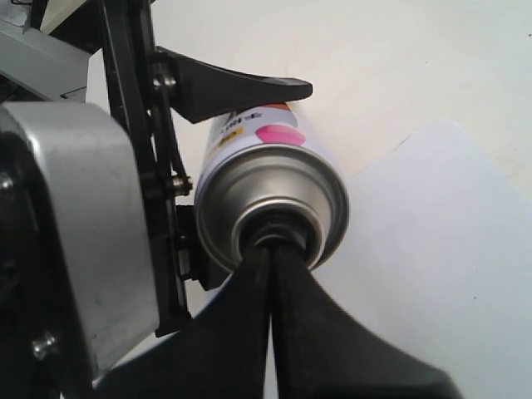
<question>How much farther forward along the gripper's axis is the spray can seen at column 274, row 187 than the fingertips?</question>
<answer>Approximately 0.023 meters.</answer>
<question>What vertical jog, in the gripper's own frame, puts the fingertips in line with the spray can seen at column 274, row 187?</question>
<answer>0.026 meters up.</answer>
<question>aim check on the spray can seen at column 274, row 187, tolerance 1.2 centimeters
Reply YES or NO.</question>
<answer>NO</answer>
